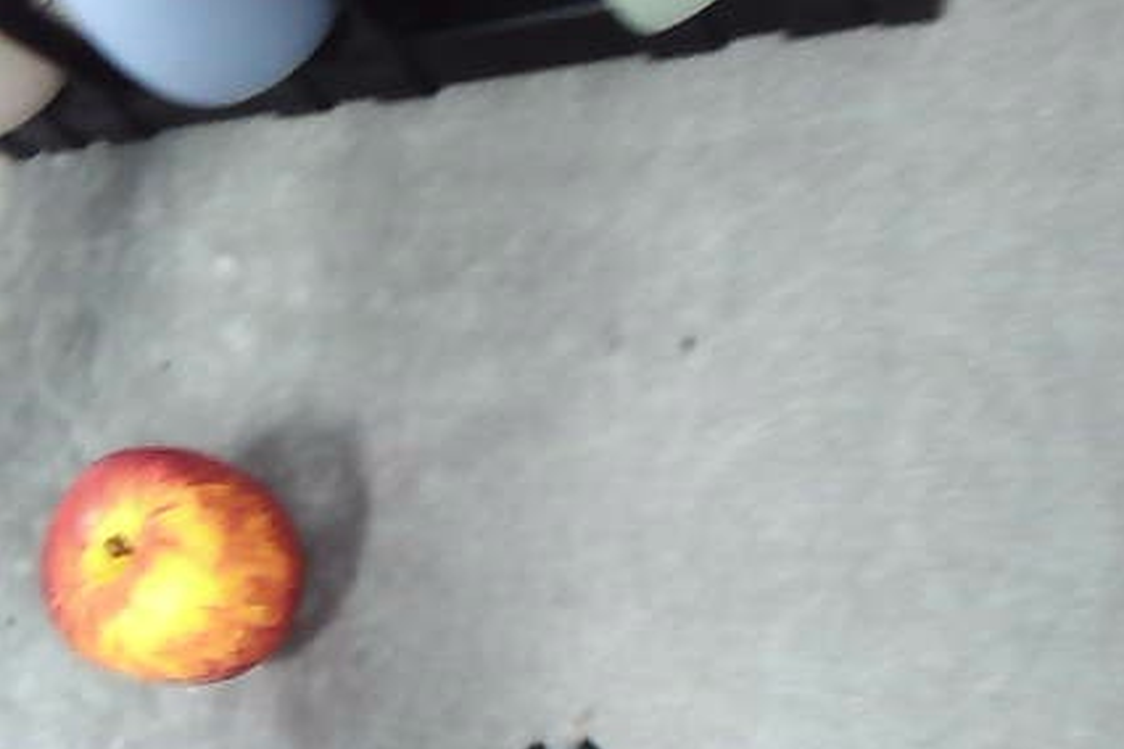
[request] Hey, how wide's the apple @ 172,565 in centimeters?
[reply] 7.7 cm
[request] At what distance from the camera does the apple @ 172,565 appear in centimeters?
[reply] 34.3 cm
